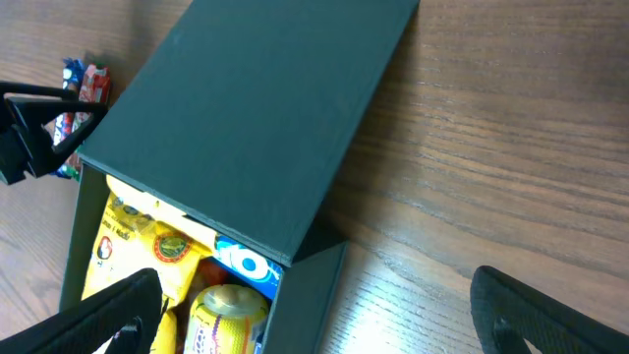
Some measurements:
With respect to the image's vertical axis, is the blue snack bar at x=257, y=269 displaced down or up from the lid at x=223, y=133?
down
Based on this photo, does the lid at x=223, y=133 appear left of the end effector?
yes
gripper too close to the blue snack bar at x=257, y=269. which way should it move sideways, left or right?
right
